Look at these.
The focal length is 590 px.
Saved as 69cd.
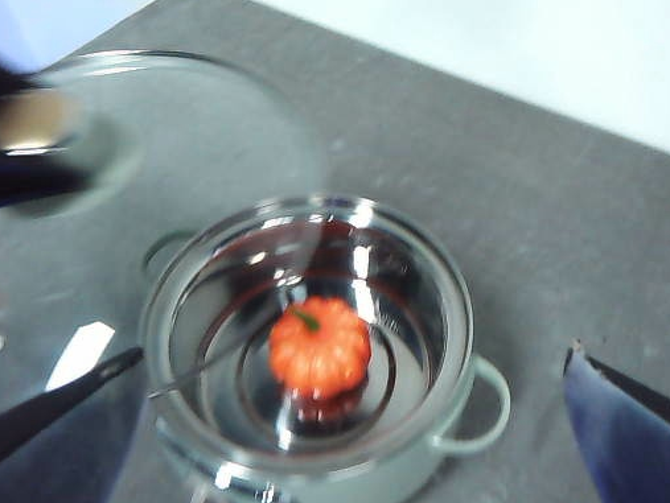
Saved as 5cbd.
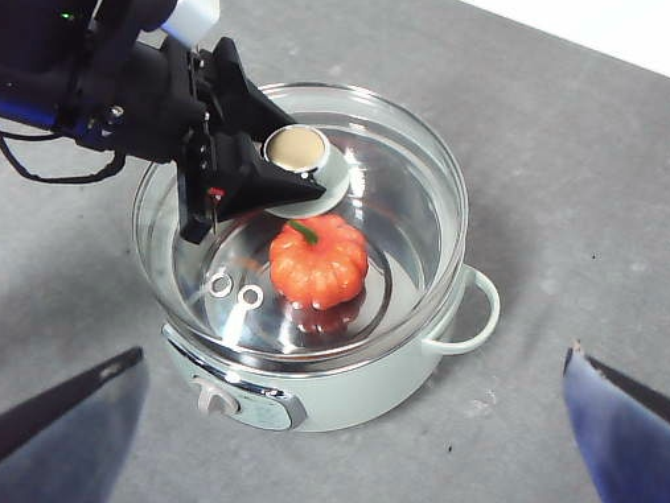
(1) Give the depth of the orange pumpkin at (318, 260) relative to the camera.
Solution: about 0.459 meters
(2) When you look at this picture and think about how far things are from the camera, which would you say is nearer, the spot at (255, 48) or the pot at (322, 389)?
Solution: the pot at (322, 389)
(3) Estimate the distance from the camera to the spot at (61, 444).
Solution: about 0.097 meters
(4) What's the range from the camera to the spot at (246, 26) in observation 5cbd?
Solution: about 0.781 meters
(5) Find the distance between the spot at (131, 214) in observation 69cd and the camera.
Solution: about 0.681 meters
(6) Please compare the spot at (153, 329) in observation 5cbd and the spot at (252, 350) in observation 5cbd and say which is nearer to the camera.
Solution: the spot at (252, 350) in observation 5cbd
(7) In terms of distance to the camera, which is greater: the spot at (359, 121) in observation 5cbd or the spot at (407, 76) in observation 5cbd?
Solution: the spot at (407, 76) in observation 5cbd
